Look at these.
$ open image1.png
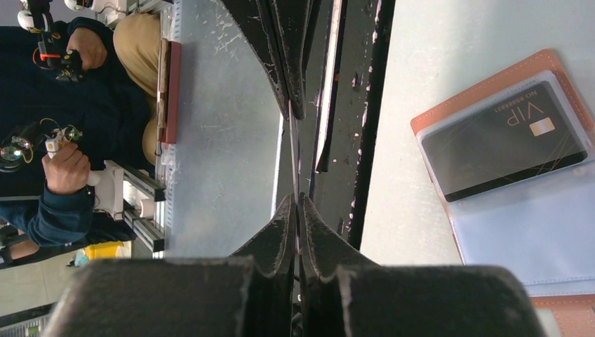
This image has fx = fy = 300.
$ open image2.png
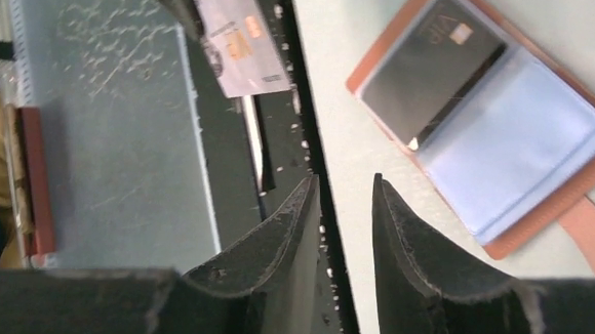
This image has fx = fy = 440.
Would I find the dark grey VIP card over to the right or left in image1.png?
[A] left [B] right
[B] right
